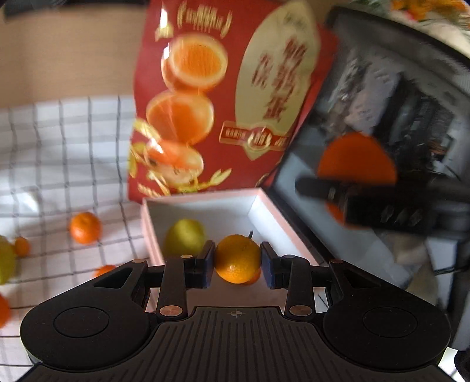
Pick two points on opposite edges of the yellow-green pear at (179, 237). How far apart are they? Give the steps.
Physical span ≈ 5.4 cm
Opposite edges: (164, 239), (206, 236)
Apparent span = √((206 − 164)² + (239 − 236)²) = 42 px
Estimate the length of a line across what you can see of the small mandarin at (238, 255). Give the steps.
Physical span ≈ 3.2 cm
Opposite edges: (237, 284), (239, 234)
Apparent span = √((239 − 237)² + (284 − 234)²) = 50 px
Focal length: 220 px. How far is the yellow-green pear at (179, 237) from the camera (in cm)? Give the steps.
Distance from the camera = focal length × physical span / apparent span = 220 × 5.4 / 42 = 28.3 cm
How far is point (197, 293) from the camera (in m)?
0.261
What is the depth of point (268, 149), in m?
0.321
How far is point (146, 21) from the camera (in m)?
0.181
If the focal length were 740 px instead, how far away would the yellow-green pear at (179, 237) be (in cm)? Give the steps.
Distance from the camera = focal length × physical span / apparent span = 740 × 5.4 / 42 = 95.1 cm
